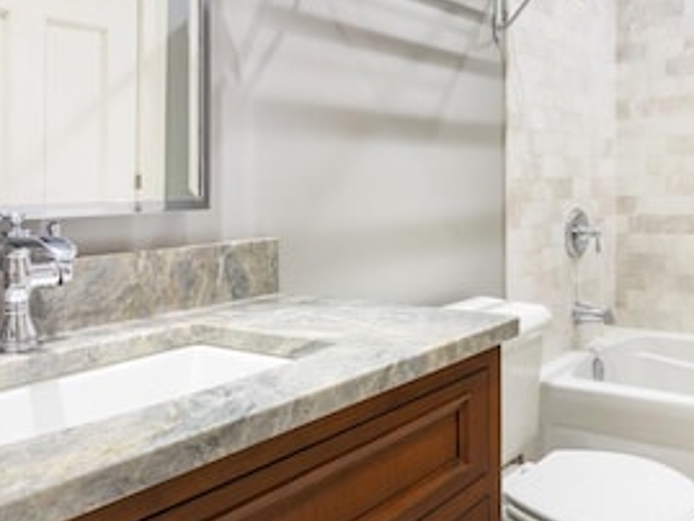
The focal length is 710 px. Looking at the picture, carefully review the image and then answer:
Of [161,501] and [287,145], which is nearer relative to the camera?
[161,501]

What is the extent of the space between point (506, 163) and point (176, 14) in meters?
1.19

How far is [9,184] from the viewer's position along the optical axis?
3.71 ft

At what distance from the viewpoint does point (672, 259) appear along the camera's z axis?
265cm

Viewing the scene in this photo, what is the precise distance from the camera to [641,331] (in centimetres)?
271

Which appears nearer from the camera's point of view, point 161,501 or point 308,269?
point 161,501

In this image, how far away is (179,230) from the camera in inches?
52.7

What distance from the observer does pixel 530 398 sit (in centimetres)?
187

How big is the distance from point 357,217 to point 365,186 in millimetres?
77

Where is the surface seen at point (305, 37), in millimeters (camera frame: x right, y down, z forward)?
(-78, -481, 1526)

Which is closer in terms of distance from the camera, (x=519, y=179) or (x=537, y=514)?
(x=537, y=514)

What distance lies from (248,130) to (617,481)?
1.12 meters

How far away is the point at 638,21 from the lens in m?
2.67

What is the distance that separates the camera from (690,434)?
192 centimetres

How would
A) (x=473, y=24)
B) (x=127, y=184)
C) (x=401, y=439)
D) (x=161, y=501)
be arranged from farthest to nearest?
(x=473, y=24) → (x=127, y=184) → (x=401, y=439) → (x=161, y=501)

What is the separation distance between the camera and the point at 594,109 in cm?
263

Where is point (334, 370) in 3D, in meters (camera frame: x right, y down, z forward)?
(-0.01, 0.12, 0.84)

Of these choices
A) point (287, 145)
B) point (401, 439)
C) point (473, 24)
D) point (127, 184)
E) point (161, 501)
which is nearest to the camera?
point (161, 501)

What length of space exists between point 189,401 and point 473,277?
4.61 feet

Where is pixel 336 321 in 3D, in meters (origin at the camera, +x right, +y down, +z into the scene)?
(-0.01, 0.09, 1.18)

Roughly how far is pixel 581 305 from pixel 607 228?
1.35 ft

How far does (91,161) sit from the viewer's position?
48.2 inches

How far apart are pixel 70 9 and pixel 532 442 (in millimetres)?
1548
